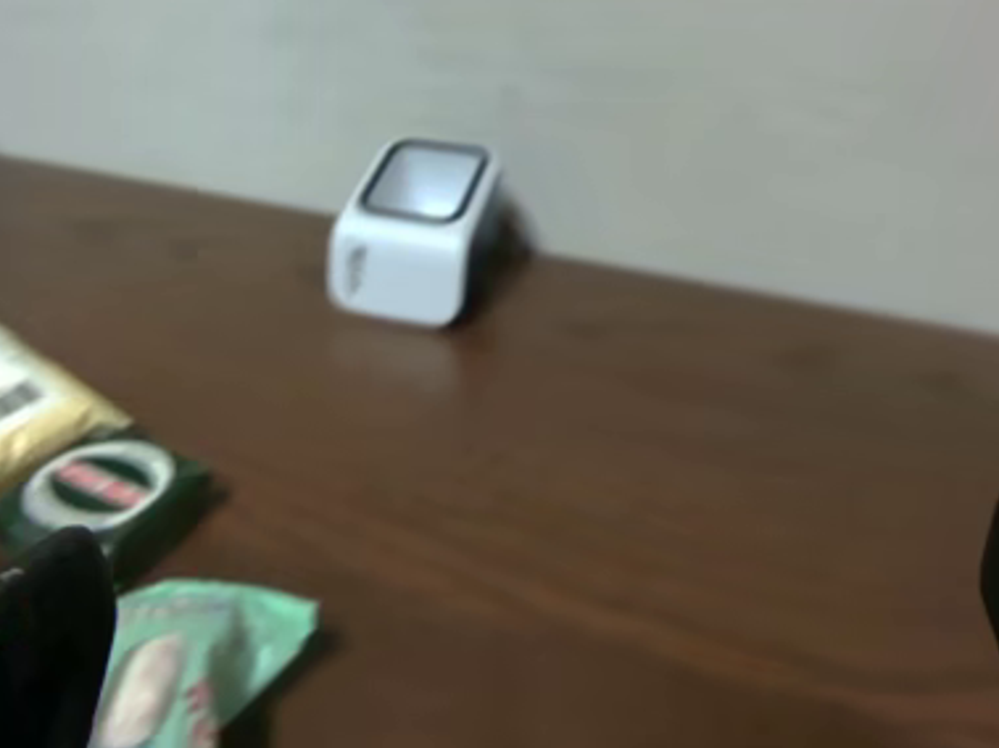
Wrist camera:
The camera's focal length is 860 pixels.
Along the gripper's pointing direction, the mint packet lies ahead of the fingertips by 0.130 metres.
The small barcode at (22, 396) lies to the gripper's left.
Projected onto the approach axis, the distance from the fingertips to the small barcode at (22, 396) comes to 0.253 metres.
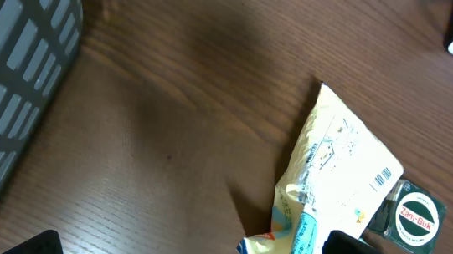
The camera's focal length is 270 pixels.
Along the gripper's pointing direction, the small barcode at (383, 176) lies ahead of the fingertips by 0.156 metres.
The small barcode at (383, 176) lies to the gripper's right.
Projected onto the approach axis, the distance from the fingertips to the yellow-white pouch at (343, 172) comes to 0.144 metres.
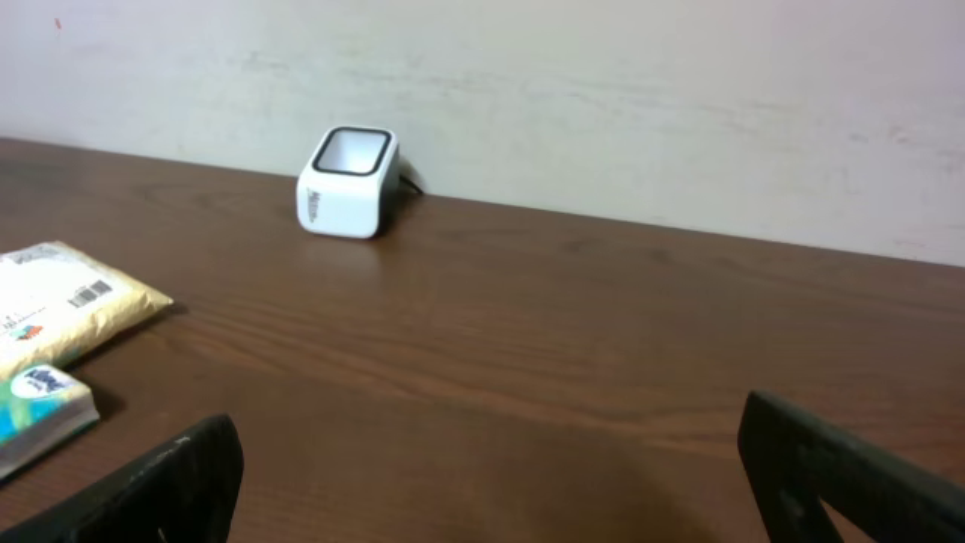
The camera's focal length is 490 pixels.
Along the gripper's pointing direction, the small barcode at (98, 288) lies ahead of the fingertips by 0.238 metres.
The small blue-green packet lies to the gripper's left.
Projected onto the approach axis, the distance from the fingertips to the small blue-green packet comes to 0.136 metres.
